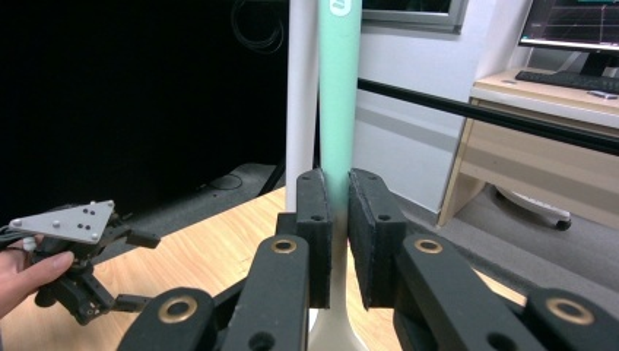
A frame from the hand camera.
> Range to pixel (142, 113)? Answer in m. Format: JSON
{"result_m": 1.368}
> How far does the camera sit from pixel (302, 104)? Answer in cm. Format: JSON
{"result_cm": 20.0}
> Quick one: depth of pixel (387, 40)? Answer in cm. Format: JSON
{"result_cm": 156.4}
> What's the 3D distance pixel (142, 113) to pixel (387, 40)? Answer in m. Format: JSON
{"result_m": 1.196}
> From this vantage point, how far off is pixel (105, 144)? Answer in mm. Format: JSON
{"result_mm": 1313}
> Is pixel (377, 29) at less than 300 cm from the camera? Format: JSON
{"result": true}
